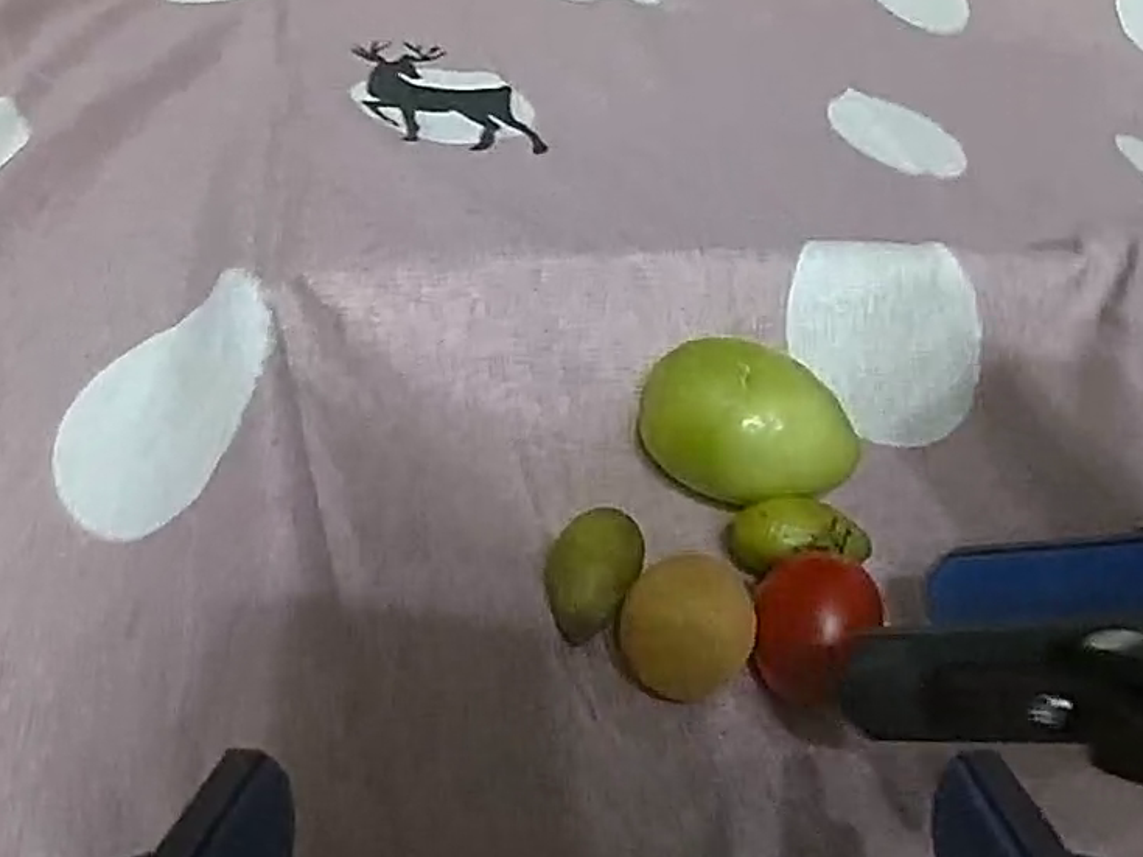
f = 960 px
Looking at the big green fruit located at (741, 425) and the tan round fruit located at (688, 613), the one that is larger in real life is the big green fruit.
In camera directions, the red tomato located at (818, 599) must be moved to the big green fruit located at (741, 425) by 1cm to the left, 4cm up and 3cm forward.
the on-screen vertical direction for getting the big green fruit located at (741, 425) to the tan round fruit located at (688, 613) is down
